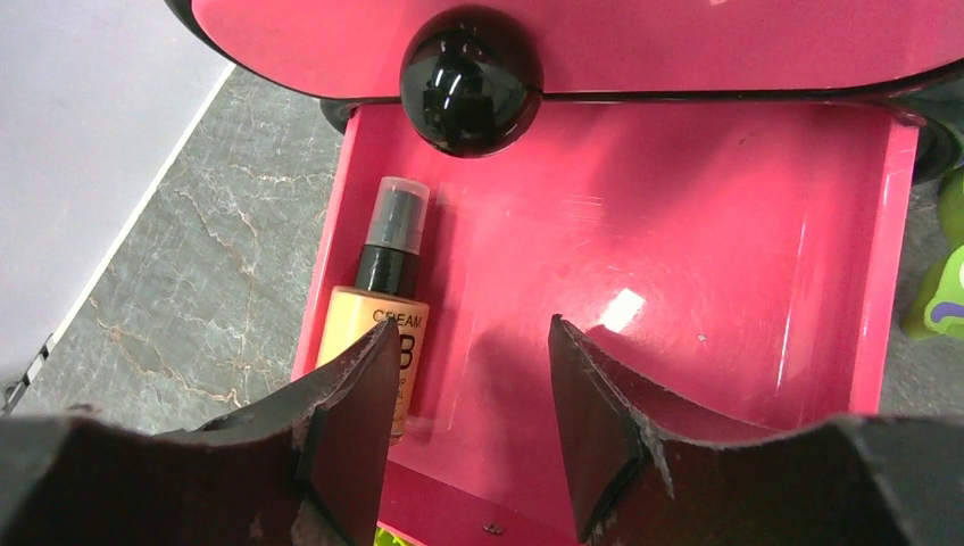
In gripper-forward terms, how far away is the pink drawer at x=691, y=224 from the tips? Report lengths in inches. 1.1
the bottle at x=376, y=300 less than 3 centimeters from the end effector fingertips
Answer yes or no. no
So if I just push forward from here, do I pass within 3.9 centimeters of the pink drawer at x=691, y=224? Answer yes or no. no
